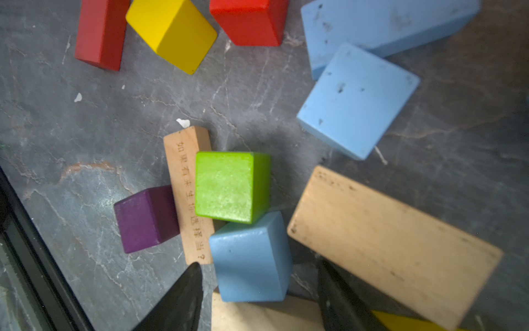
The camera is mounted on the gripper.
Input: width of the small cube at (146,213) in millimeters? Number only.
Output: 33
Input: Determine whether the light-blue block at (386,26) or the small cube at (146,213) is closer to the camera.
Output: light-blue block
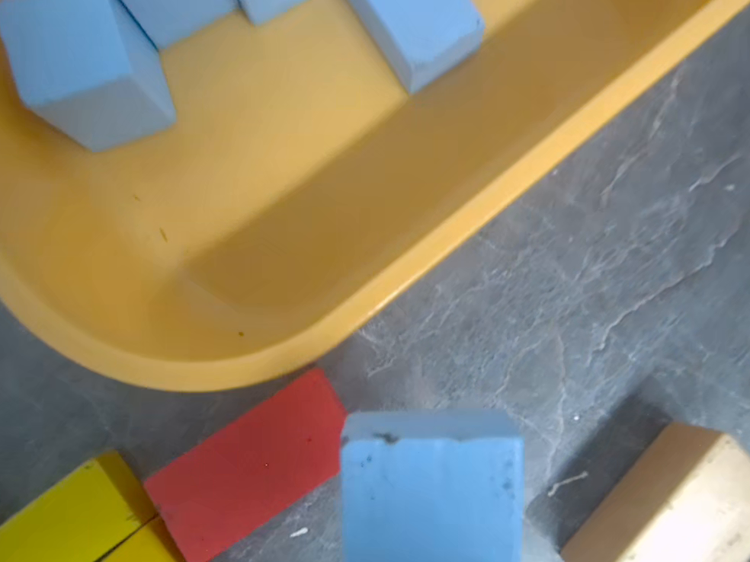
Input: width of the red block at (248,473) in millimeters? Number only.
Output: 29
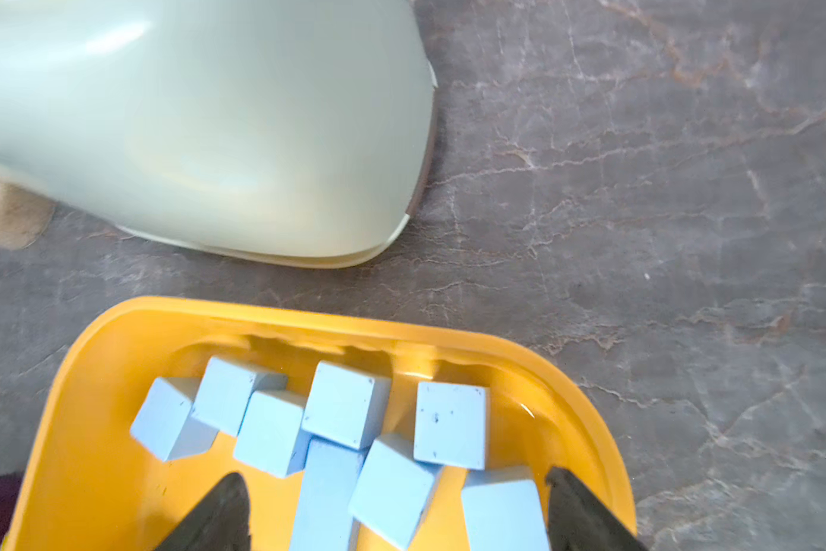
Input: width of the blue cube at (395,488) in millimeters? Number only.
Output: 31
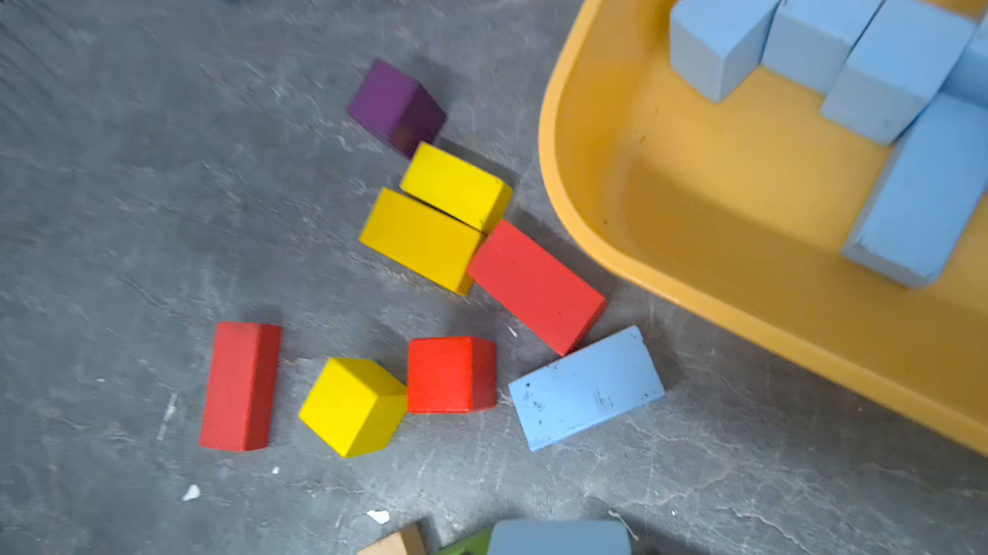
Input: width of the yellow brick at (411,232) in millimeters? Number only.
Output: 29
